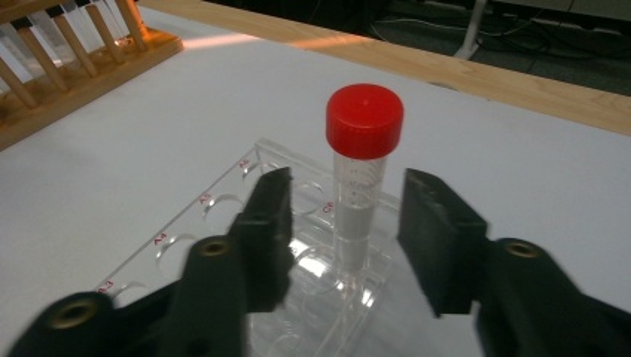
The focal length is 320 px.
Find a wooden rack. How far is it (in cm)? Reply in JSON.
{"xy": [42, 100], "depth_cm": 30.1}
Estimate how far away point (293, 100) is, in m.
0.30
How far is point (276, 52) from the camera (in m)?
0.37
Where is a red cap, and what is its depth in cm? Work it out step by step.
Location: (365, 107)
Endpoints: (326, 121), (401, 121)
Size in the image = 401 − 326 = 75 px
Actual size ≈ 1.9 cm
Depth = focal length × actual size ÷ size in the image = 320 × 1.9 ÷ 75 = 8.1 cm
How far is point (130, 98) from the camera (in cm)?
32.3
